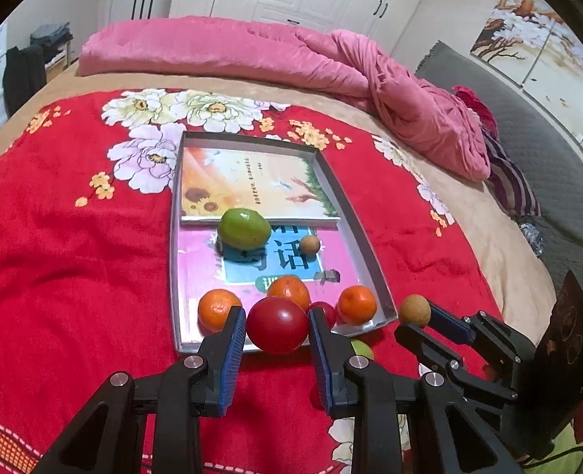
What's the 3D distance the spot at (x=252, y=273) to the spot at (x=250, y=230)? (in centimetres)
4.5 cm.

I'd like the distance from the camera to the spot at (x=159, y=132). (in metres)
0.331 m.

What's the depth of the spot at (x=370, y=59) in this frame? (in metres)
0.696 m.

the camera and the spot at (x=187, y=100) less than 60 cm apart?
Yes.

